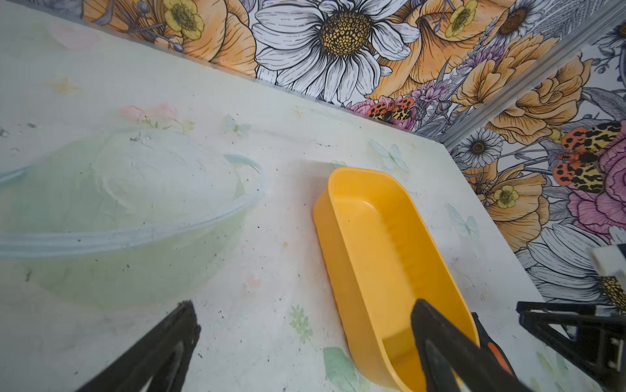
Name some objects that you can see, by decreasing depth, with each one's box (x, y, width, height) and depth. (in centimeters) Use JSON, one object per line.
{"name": "yellow plastic container", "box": [313, 168, 166, 224], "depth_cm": 34.9}
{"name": "clear glass bowl", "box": [0, 129, 264, 179], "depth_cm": 21.6}

